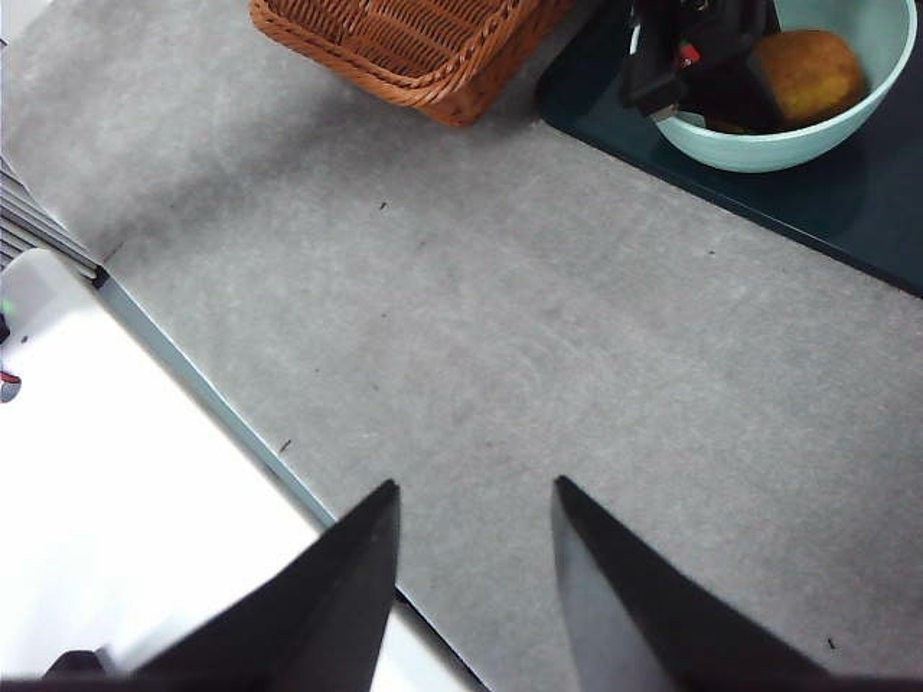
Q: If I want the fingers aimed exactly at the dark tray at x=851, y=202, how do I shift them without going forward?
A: 17.9 cm to the right, 2.3 cm up.
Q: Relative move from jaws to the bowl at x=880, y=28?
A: 18.2 cm to the right, 9.9 cm up, 21.8 cm forward.
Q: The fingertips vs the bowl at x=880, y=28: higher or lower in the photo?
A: Lower.
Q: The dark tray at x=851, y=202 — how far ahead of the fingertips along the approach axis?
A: 21.0 cm.
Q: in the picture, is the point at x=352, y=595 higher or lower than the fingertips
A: Lower.
